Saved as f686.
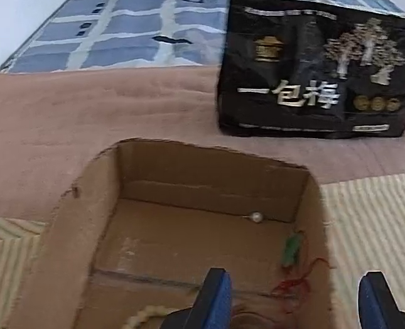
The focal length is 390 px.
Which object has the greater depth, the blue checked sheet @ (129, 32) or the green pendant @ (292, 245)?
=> the blue checked sheet
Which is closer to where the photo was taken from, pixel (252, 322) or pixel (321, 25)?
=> pixel (252, 322)
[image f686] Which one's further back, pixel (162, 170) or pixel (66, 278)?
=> pixel (162, 170)
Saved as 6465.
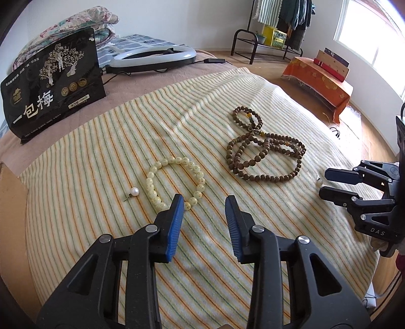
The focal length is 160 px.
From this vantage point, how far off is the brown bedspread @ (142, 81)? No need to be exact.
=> 28 centimetres
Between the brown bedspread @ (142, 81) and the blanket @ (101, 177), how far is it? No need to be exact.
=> 23 centimetres
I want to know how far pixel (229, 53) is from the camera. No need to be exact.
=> 165 centimetres
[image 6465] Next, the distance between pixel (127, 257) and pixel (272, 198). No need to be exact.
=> 14 centimetres
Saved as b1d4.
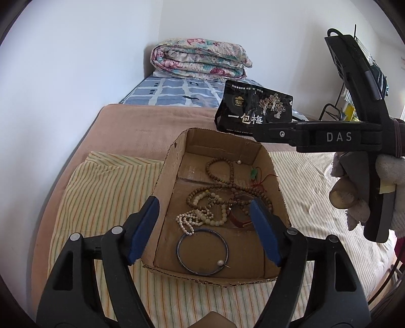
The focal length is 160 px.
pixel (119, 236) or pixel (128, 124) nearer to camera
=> pixel (119, 236)
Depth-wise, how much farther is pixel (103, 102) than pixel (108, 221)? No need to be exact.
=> 26 centimetres
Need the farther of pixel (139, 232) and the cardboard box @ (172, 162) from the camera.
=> the cardboard box @ (172, 162)
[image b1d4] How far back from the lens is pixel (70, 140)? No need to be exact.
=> 29 centimetres
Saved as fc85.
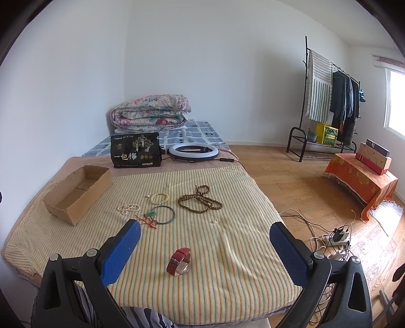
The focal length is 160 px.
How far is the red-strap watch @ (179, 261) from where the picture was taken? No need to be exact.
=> 24 centimetres
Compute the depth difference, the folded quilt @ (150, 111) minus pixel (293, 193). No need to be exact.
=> 17 centimetres
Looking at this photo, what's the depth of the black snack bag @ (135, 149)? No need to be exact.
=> 63 centimetres
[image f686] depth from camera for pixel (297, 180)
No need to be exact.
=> 29 centimetres
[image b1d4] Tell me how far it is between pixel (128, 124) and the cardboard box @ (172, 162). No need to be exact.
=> 25 centimetres
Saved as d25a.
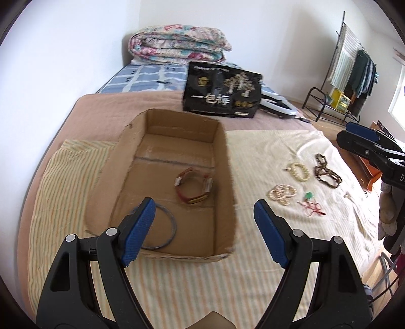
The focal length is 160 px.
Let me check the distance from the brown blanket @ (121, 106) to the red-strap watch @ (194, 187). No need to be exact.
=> 36 centimetres
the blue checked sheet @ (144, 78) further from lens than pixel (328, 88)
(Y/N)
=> N
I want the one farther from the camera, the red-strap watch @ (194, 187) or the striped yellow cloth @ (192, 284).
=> the red-strap watch
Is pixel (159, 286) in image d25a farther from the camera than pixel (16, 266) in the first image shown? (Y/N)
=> N
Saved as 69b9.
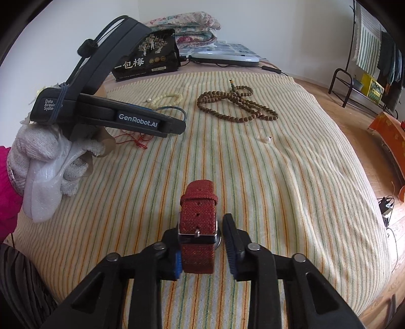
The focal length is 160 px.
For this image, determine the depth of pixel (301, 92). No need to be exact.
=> 28 centimetres
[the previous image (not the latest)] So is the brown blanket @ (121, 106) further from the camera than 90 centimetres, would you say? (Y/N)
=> N
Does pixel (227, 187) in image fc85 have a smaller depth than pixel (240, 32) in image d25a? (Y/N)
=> Y
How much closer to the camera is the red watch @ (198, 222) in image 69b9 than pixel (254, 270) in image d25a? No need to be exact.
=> 9 centimetres
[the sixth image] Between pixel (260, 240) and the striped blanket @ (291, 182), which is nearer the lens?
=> pixel (260, 240)
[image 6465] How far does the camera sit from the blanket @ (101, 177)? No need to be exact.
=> 14 centimetres
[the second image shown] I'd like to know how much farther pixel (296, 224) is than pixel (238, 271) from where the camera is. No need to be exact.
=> 3 centimetres
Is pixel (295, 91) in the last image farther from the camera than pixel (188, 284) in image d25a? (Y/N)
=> Y
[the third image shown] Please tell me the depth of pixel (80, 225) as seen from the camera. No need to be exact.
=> 17 centimetres
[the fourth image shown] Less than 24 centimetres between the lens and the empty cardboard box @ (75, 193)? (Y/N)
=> N
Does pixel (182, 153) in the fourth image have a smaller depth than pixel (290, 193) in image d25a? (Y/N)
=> N
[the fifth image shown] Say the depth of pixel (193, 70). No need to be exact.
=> 37 centimetres
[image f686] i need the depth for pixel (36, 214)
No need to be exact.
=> 33 centimetres
